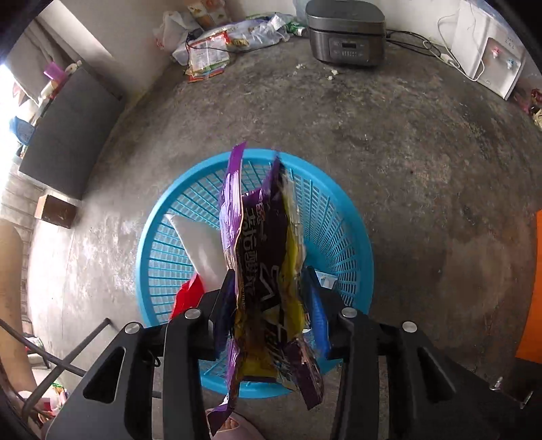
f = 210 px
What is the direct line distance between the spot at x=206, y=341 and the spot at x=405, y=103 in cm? 63.1 centimeters
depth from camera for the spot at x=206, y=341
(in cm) 6.3 centimeters
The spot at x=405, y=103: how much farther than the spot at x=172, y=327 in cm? 33.8 centimeters
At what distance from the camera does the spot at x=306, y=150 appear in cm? 43.1 centimeters
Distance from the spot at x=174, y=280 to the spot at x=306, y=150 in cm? 36.3 centimeters
